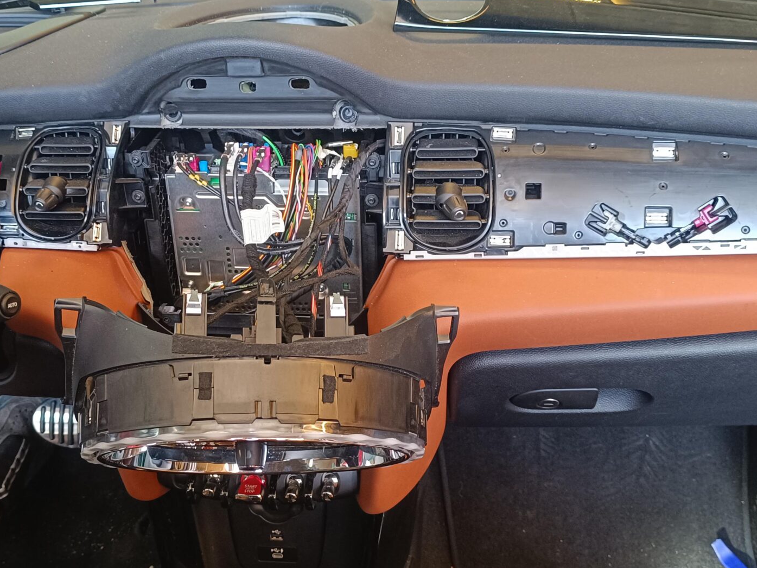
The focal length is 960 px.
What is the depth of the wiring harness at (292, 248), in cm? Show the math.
Edge pixels: (293, 143), (293, 338)
True size ~ 18.1 cm
Size in the image = 338 - 143 = 195 px
Depth = focal length * true size / size in the image = 960 * 18.1 / 195 = 89.1 cm
